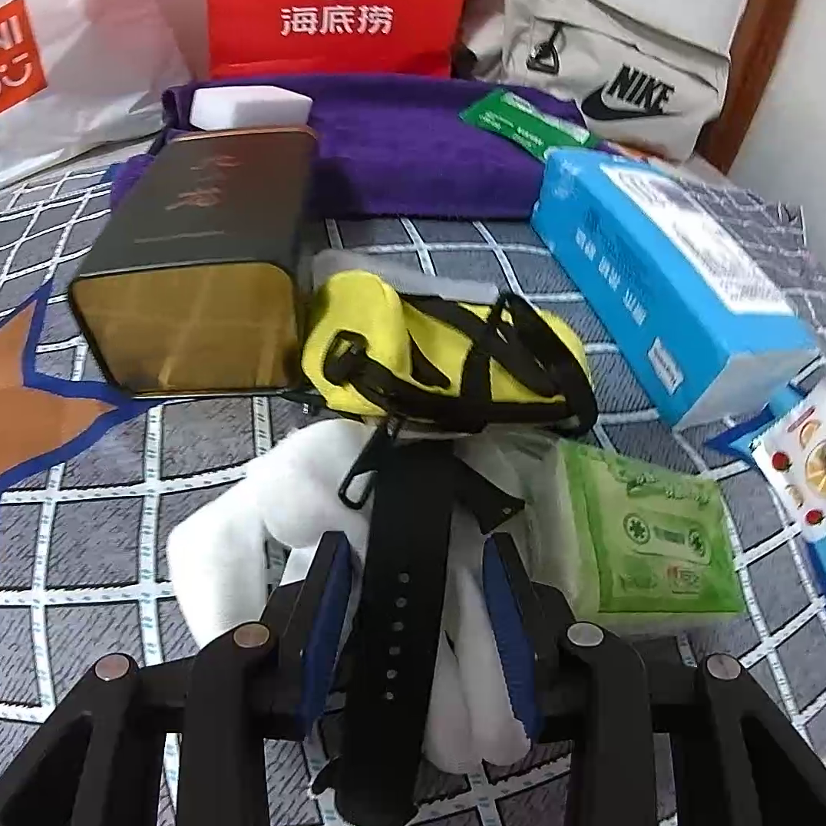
Quick one: the black strap or the yellow pouch, which is farther out from the camera?
Answer: The yellow pouch.
I want to know how far the green tissue pack is from the camera. Give it in centimeters. Round it.
Answer: 12 centimeters.
Say the depth of the white gloves. Give it in centimeters. Round it.
Answer: 11 centimeters.
